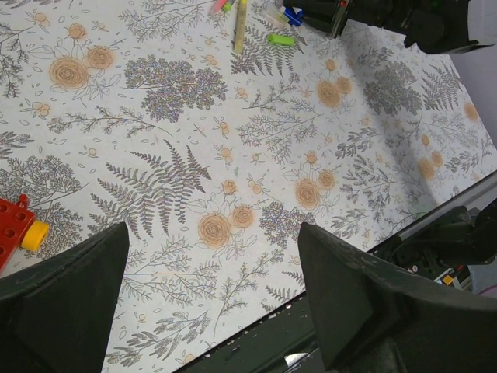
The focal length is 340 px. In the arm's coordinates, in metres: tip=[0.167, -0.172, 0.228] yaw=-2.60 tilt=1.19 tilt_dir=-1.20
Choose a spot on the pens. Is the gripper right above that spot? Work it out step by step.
Pens: at (240, 23)
Spot straight below the gripper: (133, 262)
Gap right in the image ≈ 0.122 m
Gap up in the image ≈ 0.334 m
Image right, in the arm's axes = (cos(yaw), sin(yaw)) = (cos(-2.60), sin(-2.60)) = (-0.857, -0.516)
Image up, in the arm's axes = (-sin(yaw), cos(yaw)) = (0.516, -0.857)
Move = gap right × image right + gap up × image up = 0.122 × (-0.857, -0.516) + 0.334 × (0.516, -0.857) = (0.068, -0.349) m
Goal = tip + move = (0.167, -0.172) + (0.068, -0.349) = (0.235, -0.521) m
Distance to move = √(0.068² + (-0.349)²) = 0.356 m
Lined up (within 0.02 m)? 0.356 ≥ 0.02, so no
